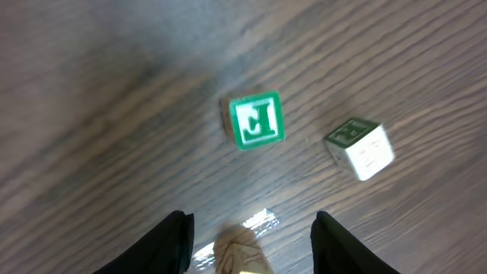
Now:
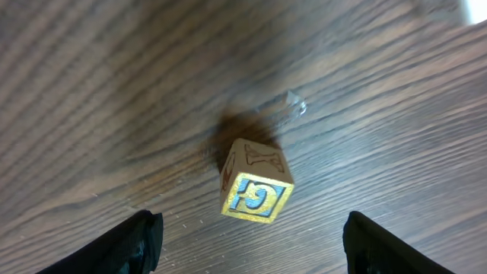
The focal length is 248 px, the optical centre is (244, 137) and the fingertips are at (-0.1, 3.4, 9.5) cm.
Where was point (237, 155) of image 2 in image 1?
[234, 257]
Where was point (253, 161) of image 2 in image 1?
[247, 261]
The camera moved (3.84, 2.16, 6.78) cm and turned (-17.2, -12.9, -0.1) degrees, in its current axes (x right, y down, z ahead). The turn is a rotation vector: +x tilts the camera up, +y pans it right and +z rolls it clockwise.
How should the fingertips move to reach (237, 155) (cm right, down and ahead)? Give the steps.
Match in image 1: (234, 257)
Lens distortion: small
Without the rotation = (234, 257) rotated by (17.2, 12.9, 0.1) degrees = (289, 176)
Disparity in x = 289 - 237 = 52 px
Pixels from centre = 289 - 244 = 45 px
Depth = (focal length · move right - pixels from centre · move ahead) / disparity = (248 · 3.84 - 45 · 6.78) / 52 = (952.32 - 305.1) / 52 = 647.22 / 52 = 12.4 cm
Right of the camera = (x - centre x) · depth / focal length = (237 - 244) · 12.4 / 248 = -0.3 cm
Down from the camera = (y - centre y) · depth / focal length = (155 - 137) · 12.4 / 248 = 0.9 cm
From the fingertips = (right, down, depth) - fingertips = (-0.3, 0.9, 12.4) - (-0.1, 3.4, 9.5) = (-0.2, -2.5, 2.9) cm
Between the fingers? no
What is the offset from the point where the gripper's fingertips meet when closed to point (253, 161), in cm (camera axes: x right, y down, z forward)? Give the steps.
Match in image 1: (247, 261)
Lens distortion: small
Without the rotation = (247, 261) rotated by (17.2, 12.9, 0.1) degrees = (301, 180)
Disparity in x = 301 - 253 = 48 px
Pixels from centre = 301 - 244 = 57 px
Depth = (focal length · move right - pixels from centre · move ahead) / disparity = (248 · 3.84 - 57 · 6.78) / 48 = (952.32 - 386.46) / 48 = 565.86 / 48 = 11.8 cm
Right of the camera = (x - centre x) · depth / focal length = (253 - 244) · 11.8 / 248 = 0.4 cm
Down from the camera = (y - centre y) · depth / focal length = (161 - 137) · 11.8 / 248 = 1.1 cm
From the fingertips = (right, down, depth) - fingertips = (0.4, 1.1, 11.8) - (-0.1, 3.4, 9.5) = (0.5, -2.3, 2.3) cm
Between the fingers? no
